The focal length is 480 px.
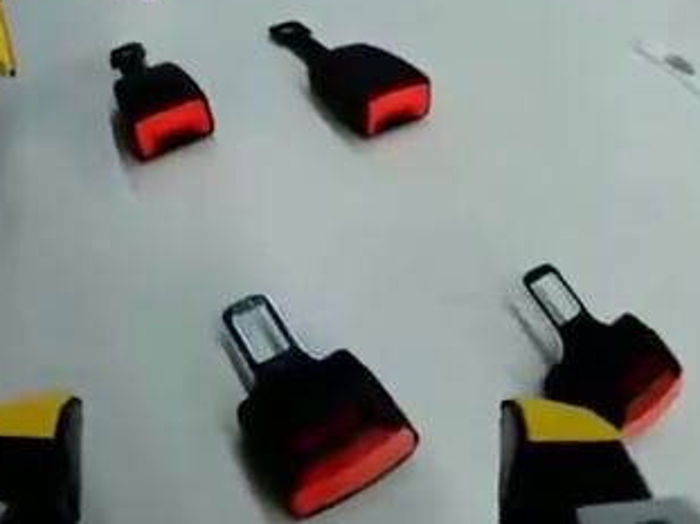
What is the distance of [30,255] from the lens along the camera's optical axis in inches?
8.19

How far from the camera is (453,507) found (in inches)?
6.07

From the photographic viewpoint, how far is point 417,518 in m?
0.152

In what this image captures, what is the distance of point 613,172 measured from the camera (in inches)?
10.28

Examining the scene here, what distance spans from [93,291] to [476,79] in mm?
279

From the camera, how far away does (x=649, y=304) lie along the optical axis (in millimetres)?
205

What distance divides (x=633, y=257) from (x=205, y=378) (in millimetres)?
217

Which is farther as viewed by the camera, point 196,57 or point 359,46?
point 196,57

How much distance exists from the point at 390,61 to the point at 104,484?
264mm

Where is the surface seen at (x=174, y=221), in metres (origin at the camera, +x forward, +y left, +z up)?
(0.226, 0.087, 0.019)

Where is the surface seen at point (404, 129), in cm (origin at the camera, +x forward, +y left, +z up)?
(27.4, -3.3, 7.8)

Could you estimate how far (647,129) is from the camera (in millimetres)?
290

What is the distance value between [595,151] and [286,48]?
0.234m

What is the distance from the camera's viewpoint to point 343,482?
0.454ft

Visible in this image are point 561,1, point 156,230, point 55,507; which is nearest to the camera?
point 55,507

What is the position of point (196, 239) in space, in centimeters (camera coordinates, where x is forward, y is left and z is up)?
(22.0, 7.3, 1.0)

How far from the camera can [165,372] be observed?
18.0 centimetres

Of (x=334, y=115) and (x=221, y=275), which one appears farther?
(x=334, y=115)

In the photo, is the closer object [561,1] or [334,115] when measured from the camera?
[334,115]

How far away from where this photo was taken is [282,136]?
26.8cm

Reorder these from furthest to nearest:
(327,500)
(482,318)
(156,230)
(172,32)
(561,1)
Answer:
(561,1), (172,32), (156,230), (482,318), (327,500)

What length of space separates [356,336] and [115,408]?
102 mm

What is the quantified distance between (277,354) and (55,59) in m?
0.341
